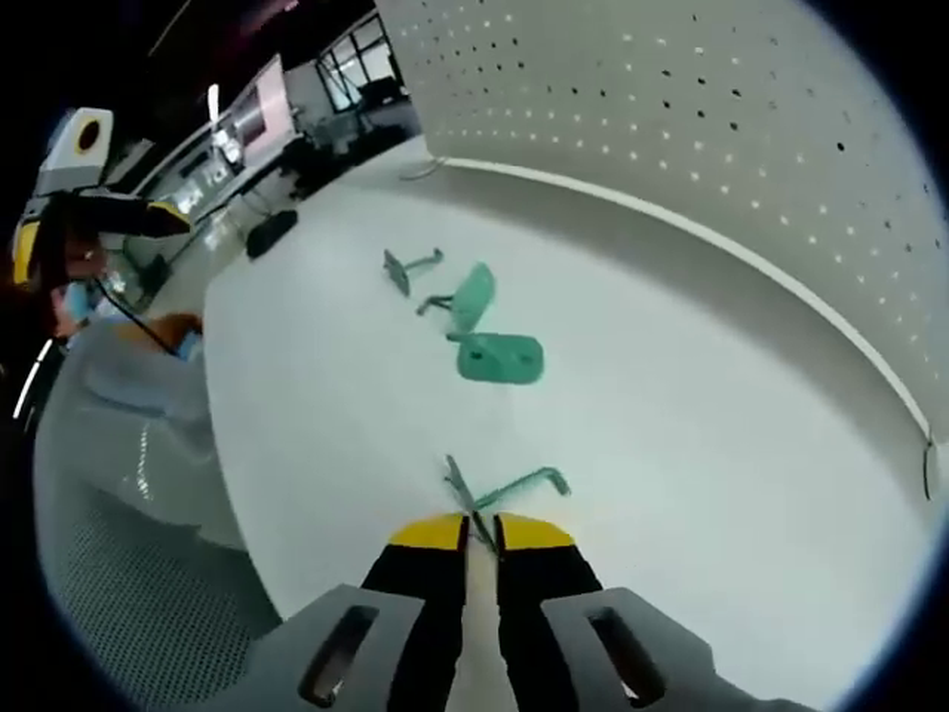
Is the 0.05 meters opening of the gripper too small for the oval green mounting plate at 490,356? no
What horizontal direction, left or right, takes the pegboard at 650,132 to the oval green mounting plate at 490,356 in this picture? left
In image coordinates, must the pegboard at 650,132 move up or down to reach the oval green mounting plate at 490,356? down
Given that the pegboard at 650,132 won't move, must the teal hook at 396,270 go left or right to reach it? right
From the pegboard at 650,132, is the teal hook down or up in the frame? down
